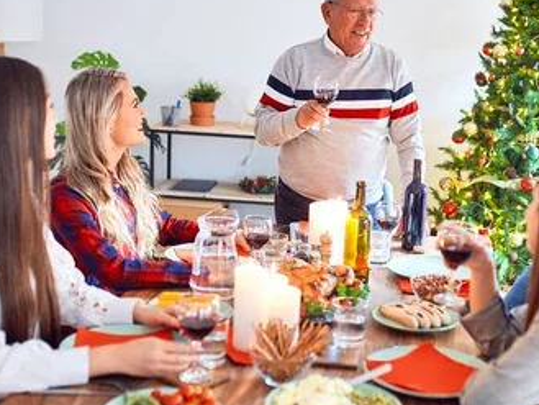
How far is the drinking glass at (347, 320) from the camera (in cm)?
185.5
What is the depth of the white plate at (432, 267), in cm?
246.9
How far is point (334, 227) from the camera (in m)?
2.432
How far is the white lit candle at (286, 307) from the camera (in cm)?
178.8
